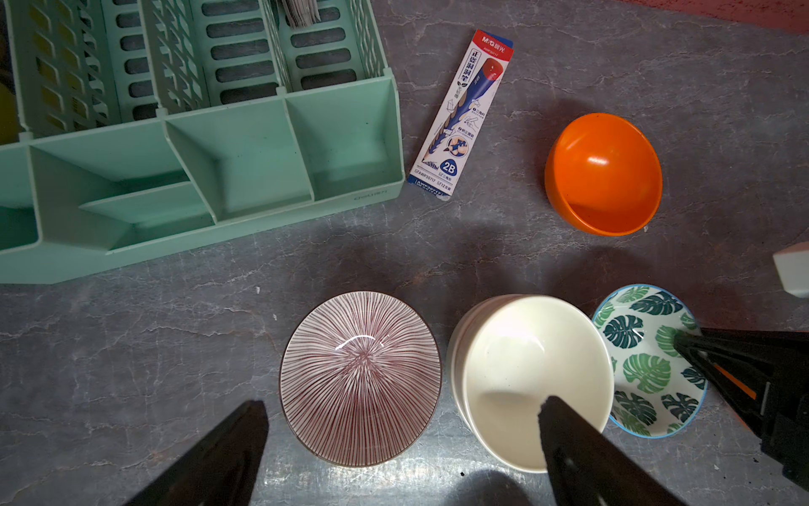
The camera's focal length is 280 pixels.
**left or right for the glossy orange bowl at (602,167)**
Right

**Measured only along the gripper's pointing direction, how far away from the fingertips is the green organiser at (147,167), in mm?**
174 mm

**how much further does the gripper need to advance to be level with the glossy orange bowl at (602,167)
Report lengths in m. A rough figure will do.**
0.24 m

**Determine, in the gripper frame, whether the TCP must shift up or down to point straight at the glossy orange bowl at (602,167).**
Up

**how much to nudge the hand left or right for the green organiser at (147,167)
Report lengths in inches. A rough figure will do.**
8 in to the left

